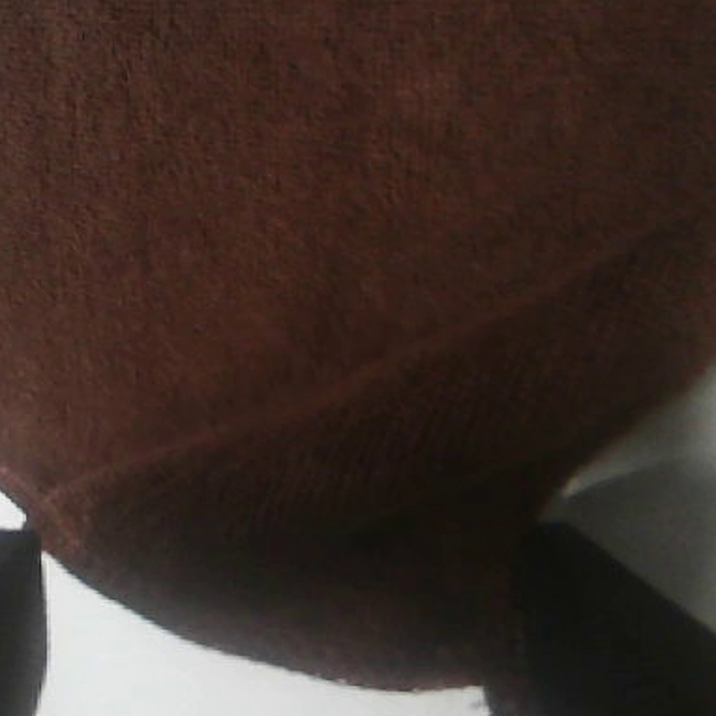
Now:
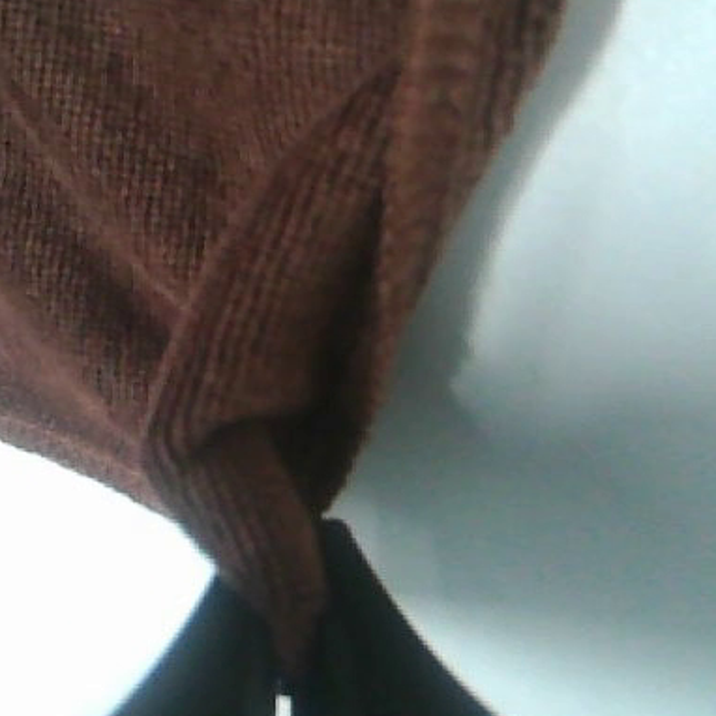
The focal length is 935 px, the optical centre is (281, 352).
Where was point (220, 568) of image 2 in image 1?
on the gripper
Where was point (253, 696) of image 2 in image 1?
on the gripper
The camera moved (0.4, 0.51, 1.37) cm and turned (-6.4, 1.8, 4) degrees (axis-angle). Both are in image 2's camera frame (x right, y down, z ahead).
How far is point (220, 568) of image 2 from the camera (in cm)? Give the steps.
In image 1: it moves with the camera, so can't triangulate
Estimated depth ~ 10.1 cm
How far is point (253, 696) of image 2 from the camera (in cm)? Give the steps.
In image 1: it moves with the camera, so can't triangulate
Estimated depth ~ 8.1 cm
